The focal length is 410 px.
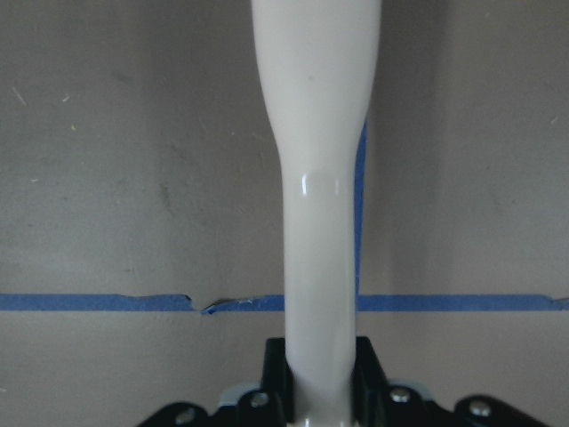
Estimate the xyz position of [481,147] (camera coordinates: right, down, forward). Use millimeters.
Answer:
(93, -32, 196)

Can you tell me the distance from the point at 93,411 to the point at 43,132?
0.161m

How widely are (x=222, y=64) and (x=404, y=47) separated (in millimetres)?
81

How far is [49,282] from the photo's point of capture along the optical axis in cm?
21.8

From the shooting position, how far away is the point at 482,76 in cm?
18.7

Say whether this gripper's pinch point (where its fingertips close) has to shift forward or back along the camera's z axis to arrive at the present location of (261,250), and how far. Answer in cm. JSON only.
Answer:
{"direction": "forward", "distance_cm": 5.2}

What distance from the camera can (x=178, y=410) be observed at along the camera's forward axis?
0.347ft

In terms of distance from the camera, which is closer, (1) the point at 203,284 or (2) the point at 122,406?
(1) the point at 203,284

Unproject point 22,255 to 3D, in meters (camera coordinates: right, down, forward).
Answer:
(-0.136, 0.021, 0.213)

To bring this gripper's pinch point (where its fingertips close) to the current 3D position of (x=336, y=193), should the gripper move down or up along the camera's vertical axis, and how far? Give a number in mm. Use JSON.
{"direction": "up", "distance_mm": 64}

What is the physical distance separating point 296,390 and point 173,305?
11.5 centimetres

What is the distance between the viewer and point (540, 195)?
0.665 feet

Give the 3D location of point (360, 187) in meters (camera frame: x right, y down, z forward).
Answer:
(0.037, -0.014, 0.201)

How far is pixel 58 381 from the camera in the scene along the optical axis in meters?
0.235

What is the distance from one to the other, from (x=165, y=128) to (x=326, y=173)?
10.4cm

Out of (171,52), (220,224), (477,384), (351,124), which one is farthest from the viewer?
(477,384)

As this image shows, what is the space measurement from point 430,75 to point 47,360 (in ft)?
0.824

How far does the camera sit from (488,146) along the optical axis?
0.196 metres

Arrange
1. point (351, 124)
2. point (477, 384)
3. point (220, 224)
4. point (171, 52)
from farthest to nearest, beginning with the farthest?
1. point (477, 384)
2. point (220, 224)
3. point (171, 52)
4. point (351, 124)

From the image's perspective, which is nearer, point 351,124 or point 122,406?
point 351,124

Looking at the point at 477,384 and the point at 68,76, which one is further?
the point at 477,384

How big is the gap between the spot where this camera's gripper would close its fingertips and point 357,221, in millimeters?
75

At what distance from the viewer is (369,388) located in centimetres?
12.3

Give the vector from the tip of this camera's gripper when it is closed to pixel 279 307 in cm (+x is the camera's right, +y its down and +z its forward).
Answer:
(-1.5, -0.8, 6.1)

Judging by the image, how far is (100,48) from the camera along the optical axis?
0.605 ft

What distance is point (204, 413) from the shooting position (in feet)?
0.367

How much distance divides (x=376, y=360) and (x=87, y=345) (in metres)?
0.169
